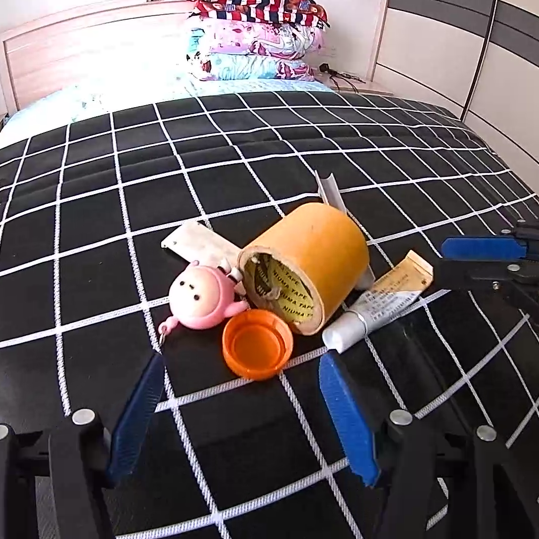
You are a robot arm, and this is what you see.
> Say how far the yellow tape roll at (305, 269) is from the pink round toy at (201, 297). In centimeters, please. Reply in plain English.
From the yellow tape roll at (305, 269) to the pink round toy at (201, 297) it is 4.5 centimeters.
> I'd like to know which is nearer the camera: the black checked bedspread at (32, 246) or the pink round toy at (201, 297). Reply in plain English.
Of the black checked bedspread at (32, 246) and the pink round toy at (201, 297), the one in front from the camera's view is the pink round toy.
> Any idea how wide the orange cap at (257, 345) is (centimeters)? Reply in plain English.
A grasp on the orange cap at (257, 345) requires a jaw opening of about 3.0 centimeters.
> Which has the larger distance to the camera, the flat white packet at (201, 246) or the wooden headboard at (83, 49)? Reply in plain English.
Between the flat white packet at (201, 246) and the wooden headboard at (83, 49), the more distant from the lens is the wooden headboard.
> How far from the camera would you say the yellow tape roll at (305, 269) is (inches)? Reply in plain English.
Along the camera's viewing axis, the yellow tape roll at (305, 269) is 4.5 inches out.
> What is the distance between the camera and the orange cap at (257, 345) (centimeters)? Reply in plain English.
The orange cap at (257, 345) appears at a camera distance of 13.1 centimeters.
